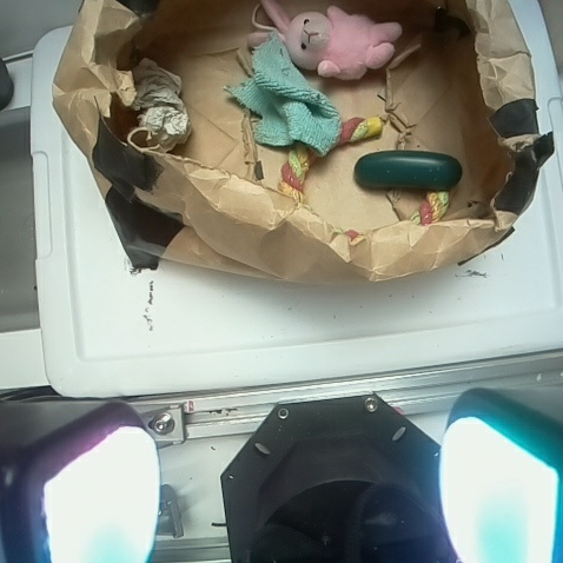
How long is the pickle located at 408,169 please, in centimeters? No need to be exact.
approx. 8 centimeters
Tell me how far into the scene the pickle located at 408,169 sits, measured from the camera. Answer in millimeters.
approx. 275 millimeters
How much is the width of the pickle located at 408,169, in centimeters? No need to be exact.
approx. 3 centimeters
